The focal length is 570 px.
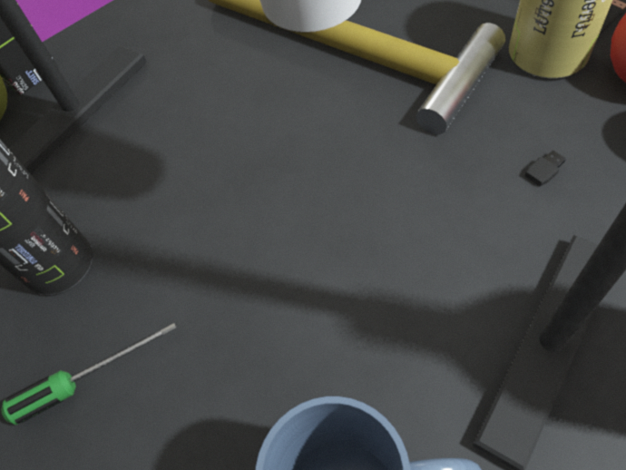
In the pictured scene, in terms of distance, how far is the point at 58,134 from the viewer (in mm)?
484

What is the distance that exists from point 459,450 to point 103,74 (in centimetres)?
42.8

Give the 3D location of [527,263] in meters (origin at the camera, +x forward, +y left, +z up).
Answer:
(0.389, -0.148, -0.020)

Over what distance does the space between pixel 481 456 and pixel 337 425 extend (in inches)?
3.85

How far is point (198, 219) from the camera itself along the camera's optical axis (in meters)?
0.437

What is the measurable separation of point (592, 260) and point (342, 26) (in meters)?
0.323

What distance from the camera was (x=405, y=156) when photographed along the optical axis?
44.8cm

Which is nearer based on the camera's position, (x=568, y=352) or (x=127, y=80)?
(x=568, y=352)

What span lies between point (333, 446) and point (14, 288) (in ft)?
0.862

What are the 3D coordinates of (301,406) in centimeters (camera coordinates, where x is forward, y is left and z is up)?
(25.6, 0.5, -7.8)

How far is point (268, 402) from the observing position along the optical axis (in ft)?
1.172

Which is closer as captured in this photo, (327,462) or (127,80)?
(327,462)

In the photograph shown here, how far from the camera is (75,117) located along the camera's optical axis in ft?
1.614

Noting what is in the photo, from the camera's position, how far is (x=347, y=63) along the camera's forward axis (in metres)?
0.509

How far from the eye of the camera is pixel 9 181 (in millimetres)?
329

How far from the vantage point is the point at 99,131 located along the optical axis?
49.6cm
